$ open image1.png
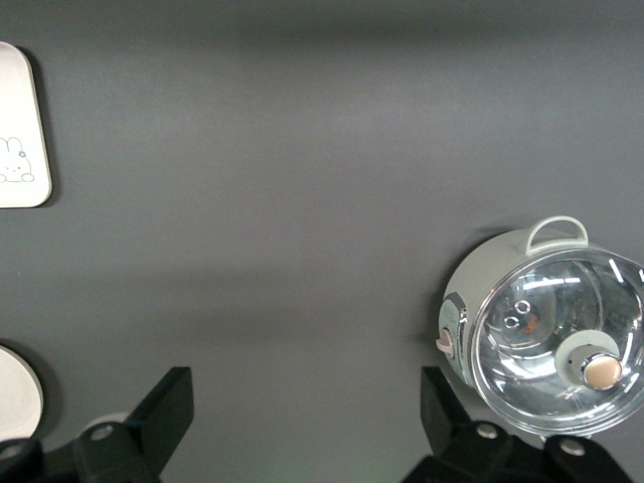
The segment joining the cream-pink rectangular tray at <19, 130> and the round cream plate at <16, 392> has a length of 41.4 cm.
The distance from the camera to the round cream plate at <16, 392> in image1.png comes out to 62.5 cm.
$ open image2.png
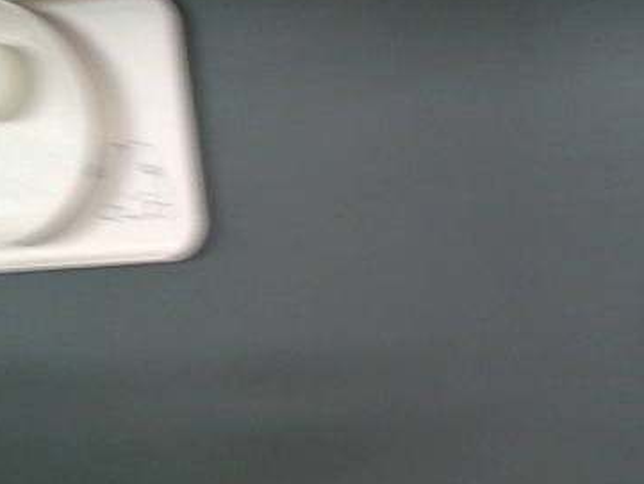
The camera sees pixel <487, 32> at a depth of 53.1 cm.
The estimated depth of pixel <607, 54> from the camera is 51.1 cm.
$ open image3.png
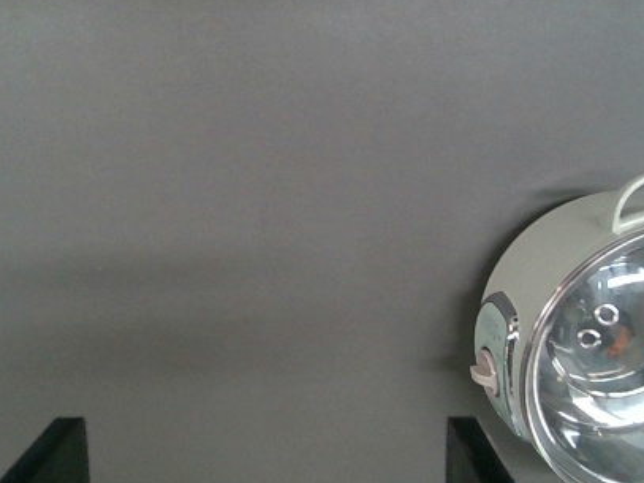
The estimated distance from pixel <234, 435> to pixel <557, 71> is 46.9 cm.
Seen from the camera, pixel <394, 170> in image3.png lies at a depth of 56.9 cm.
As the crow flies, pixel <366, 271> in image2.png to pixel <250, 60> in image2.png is 19.4 cm.
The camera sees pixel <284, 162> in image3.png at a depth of 56.3 cm.
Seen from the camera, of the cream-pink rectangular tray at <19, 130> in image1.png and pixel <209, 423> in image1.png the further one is pixel <209, 423> in image1.png.
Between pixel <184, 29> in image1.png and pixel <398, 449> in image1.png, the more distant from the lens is pixel <398, 449> in image1.png.
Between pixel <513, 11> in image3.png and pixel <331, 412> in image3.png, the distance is 41.7 cm.
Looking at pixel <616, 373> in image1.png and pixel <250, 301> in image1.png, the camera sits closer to pixel <616, 373> in image1.png.
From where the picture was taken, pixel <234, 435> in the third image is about 63.0 cm away.
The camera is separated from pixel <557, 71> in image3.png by 55.1 cm.
